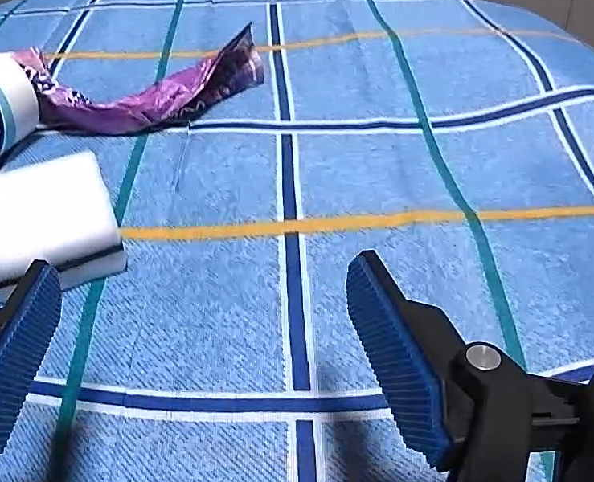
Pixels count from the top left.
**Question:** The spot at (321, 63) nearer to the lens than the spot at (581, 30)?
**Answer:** yes

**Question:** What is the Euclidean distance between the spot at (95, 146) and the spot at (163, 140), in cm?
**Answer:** about 3.7 cm

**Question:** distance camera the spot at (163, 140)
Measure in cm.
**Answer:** about 24.8 cm

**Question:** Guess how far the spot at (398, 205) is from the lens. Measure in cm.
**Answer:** about 21.5 cm

